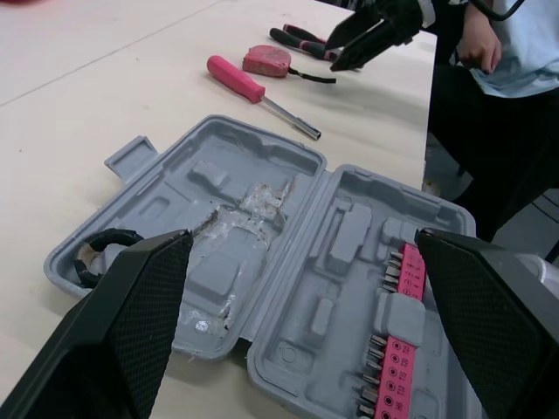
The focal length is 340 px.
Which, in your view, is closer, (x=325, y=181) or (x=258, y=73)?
(x=325, y=181)

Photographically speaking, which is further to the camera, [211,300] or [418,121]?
[418,121]

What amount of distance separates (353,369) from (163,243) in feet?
0.488

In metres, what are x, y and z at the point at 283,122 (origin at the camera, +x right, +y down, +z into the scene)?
(0.007, -0.095, 0.377)

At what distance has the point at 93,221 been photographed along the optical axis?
22.2 cm

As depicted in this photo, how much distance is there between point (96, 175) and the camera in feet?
0.910

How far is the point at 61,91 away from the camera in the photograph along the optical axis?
35.4cm

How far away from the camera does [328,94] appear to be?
438 mm

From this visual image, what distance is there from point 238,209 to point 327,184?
7.5 cm

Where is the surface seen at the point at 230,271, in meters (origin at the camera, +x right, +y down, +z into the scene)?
(-0.030, 0.041, 0.222)

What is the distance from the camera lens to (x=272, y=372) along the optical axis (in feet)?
0.574

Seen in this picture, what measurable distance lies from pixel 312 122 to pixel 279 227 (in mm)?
177

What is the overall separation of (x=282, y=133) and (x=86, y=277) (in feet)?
0.768

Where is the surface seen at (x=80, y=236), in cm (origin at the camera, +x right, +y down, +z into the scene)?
(-12.3, 1.7, 21.5)

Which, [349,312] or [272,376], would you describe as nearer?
[272,376]

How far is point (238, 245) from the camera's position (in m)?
0.237

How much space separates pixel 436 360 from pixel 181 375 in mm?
144

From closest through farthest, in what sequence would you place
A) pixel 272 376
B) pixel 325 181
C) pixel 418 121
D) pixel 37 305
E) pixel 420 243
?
pixel 420 243
pixel 272 376
pixel 37 305
pixel 325 181
pixel 418 121

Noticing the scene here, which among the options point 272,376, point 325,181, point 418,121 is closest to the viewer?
point 272,376

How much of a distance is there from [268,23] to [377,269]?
521 mm

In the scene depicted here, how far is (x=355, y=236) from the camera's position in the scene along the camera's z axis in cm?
24.7

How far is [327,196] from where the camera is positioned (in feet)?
0.884

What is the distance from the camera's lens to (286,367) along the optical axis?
0.181 meters
